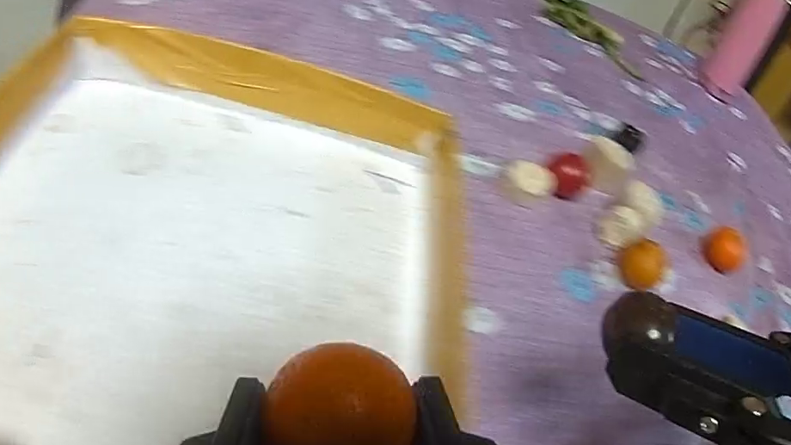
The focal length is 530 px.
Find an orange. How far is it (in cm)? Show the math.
Position in the image: (340, 406)
Endpoints: (262, 422), (415, 422)
Size in pixels = 415 - 262 = 153 px
Real size ~ 3.4 cm
Depth = focal length * real size / size in pixels = 530 * 3.4 / 153 = 11.8 cm
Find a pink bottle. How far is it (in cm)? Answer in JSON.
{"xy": [761, 26], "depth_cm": 48.3}
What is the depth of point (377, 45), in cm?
39.7
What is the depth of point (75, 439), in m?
0.165
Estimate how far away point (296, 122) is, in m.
0.296
